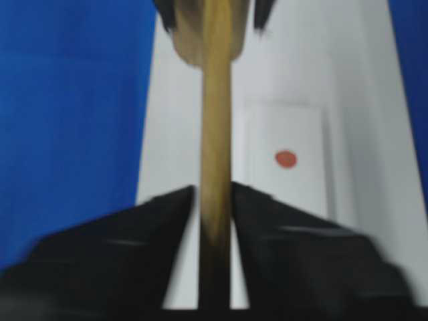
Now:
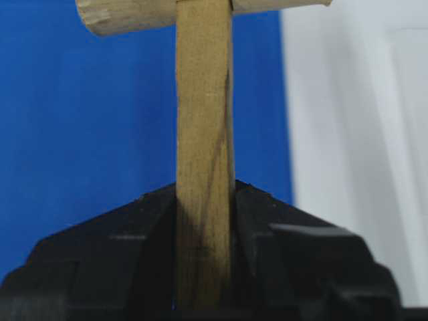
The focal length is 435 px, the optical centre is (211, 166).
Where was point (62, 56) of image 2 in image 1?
out of view
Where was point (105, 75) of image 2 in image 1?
out of view
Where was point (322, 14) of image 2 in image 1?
[192, 81]
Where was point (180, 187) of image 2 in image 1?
moved
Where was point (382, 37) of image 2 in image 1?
[244, 110]
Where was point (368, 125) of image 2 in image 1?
hidden
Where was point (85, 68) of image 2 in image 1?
out of view
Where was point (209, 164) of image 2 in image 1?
moved
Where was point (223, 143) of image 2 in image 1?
moved
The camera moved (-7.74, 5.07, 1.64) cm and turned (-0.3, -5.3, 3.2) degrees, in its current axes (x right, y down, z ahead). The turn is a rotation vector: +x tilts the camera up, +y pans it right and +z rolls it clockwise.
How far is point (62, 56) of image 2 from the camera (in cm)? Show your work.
In image 1: out of view, so can't triangulate
Depth by eye: about 35.3 cm
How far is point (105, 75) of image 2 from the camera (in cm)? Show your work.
In image 1: out of view, so can't triangulate
Depth by eye: about 34.1 cm
